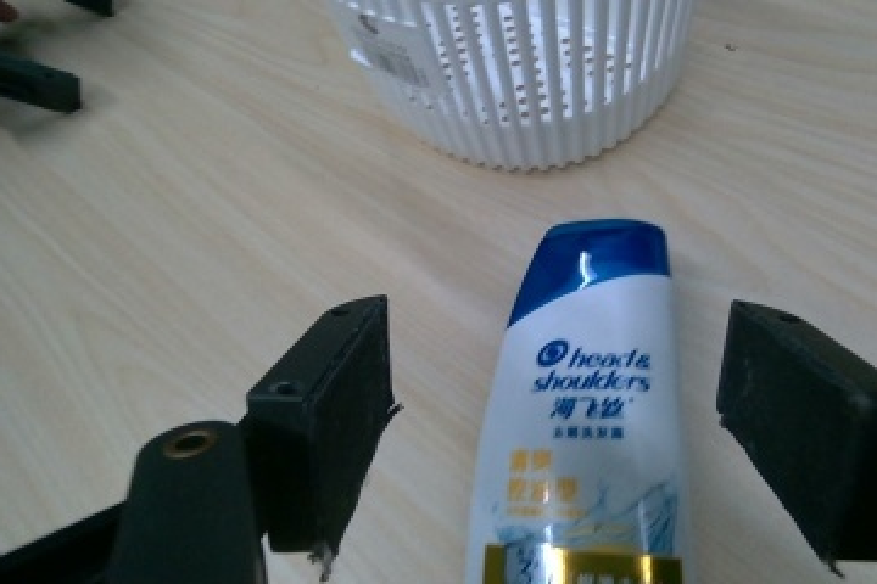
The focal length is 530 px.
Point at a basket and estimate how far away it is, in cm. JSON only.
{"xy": [520, 81], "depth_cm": 17.7}
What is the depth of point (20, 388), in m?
0.218
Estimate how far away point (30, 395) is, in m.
0.216
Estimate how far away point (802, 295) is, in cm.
18.4
